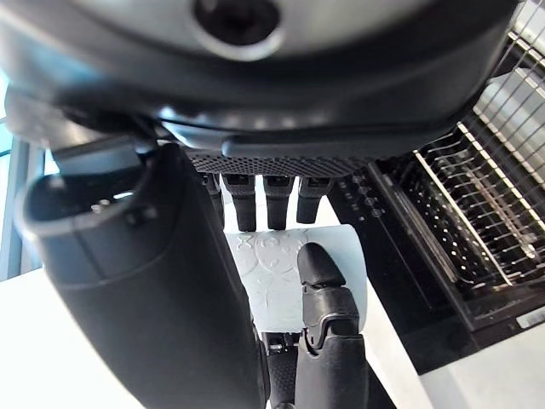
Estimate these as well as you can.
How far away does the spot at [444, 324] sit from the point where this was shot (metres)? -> 0.354 m or so.
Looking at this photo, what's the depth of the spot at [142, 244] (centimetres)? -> It's 4.9 cm away.
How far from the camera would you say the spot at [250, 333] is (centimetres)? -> Around 9.1 cm.
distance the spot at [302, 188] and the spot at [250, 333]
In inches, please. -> The distance is about 3.2 in.
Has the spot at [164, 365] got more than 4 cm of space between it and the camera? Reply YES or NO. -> YES.
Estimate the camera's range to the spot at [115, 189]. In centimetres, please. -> The spot at [115, 189] sits about 5.1 cm away.
